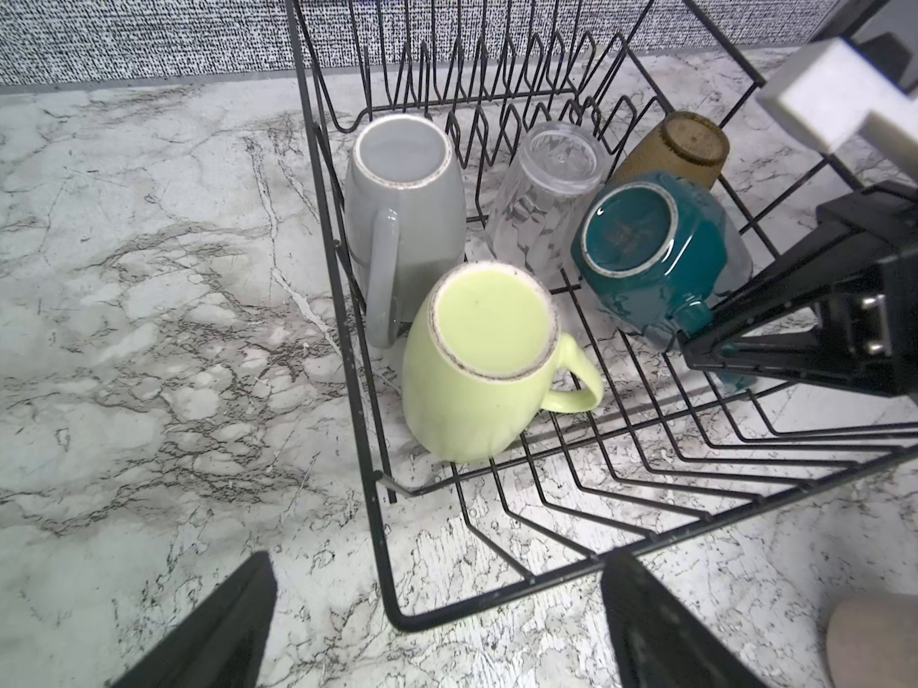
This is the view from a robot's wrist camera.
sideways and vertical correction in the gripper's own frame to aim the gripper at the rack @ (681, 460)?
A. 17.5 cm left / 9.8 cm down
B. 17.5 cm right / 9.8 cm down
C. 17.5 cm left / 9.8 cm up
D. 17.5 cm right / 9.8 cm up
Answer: B
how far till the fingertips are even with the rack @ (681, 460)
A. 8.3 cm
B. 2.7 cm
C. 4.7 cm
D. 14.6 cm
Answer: D
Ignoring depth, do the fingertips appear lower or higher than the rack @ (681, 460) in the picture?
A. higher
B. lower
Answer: B
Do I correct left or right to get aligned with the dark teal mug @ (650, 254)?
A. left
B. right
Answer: B
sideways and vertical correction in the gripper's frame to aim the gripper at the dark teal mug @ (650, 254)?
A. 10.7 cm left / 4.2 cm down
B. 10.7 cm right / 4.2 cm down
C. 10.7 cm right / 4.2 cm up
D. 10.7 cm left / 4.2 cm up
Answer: C
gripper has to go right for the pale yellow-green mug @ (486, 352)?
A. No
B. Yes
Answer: B
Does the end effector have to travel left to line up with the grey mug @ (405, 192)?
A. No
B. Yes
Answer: B
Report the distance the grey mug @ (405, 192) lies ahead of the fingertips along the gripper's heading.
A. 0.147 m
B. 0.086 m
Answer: A
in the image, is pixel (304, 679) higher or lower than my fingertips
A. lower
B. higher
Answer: A
